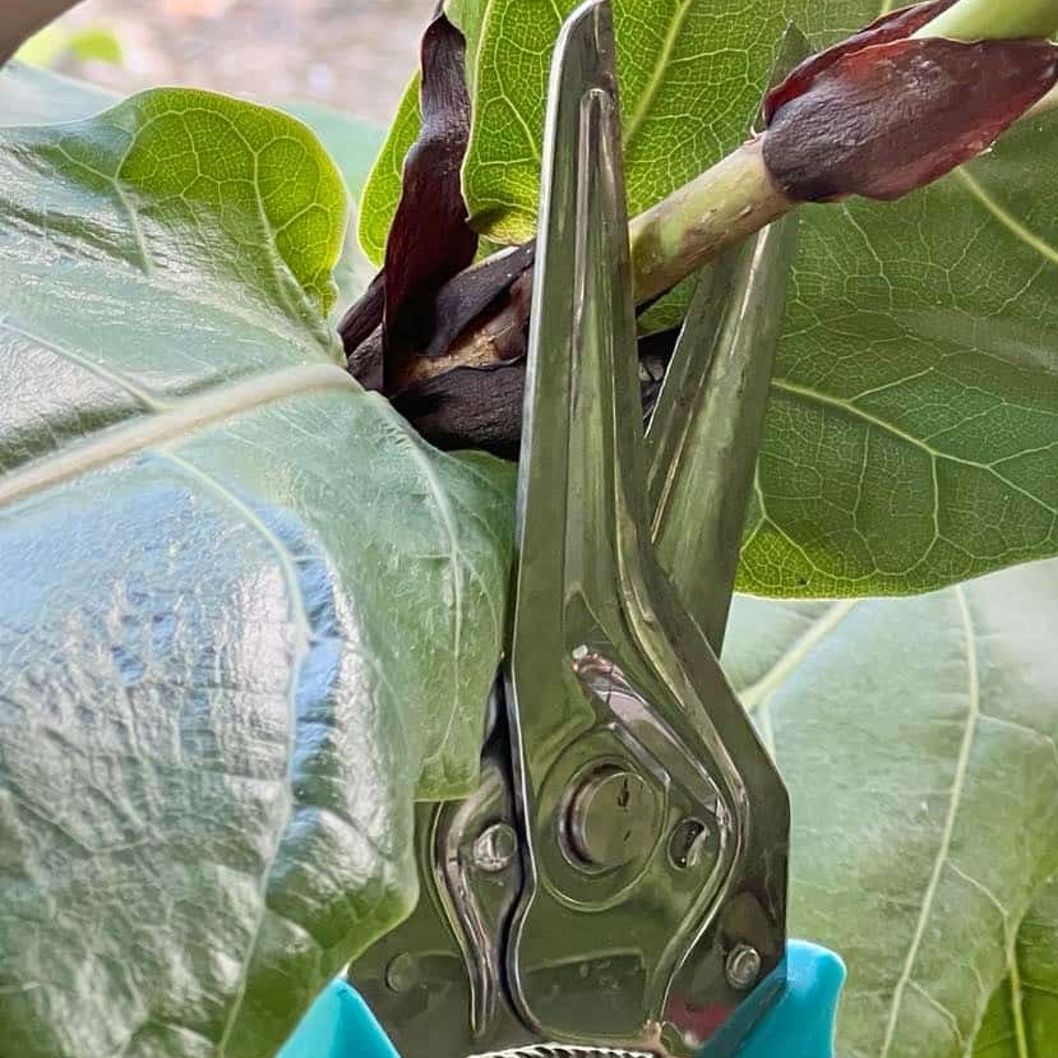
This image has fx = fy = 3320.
- Do you know how wide the metal shear blade seen at (608, 668) is?
- 0.8 inches
- Longest visible extent of the metal shear blade seen at (608, 668)?
- 3.9 inches
- depth from camera for the metal shear blade seen at (608, 668)
- 12.6 inches
